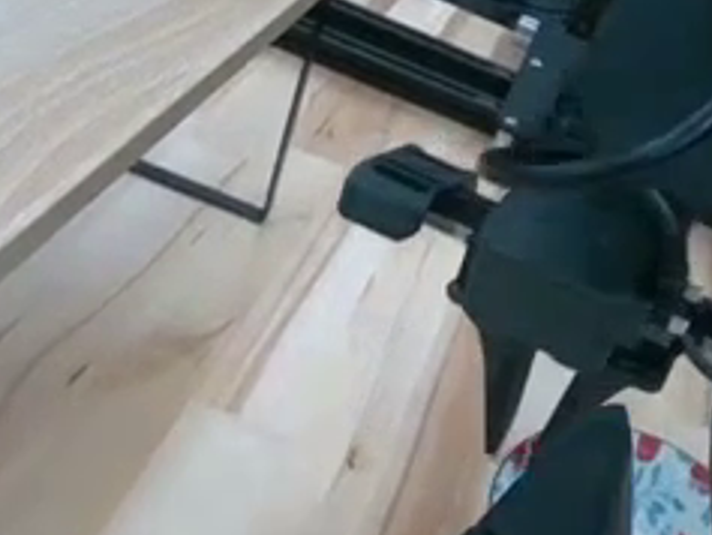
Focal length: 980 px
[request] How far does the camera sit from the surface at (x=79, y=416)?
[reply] Approximately 42.6 cm.
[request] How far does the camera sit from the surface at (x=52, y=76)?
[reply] Approximately 33.9 cm.
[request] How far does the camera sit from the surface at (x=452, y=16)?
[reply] Approximately 82.4 cm.
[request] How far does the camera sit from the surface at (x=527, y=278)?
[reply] Approximately 28.3 cm.
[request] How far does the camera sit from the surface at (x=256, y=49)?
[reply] Approximately 40.5 cm.
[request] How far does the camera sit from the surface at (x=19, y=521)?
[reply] Approximately 38.4 cm.
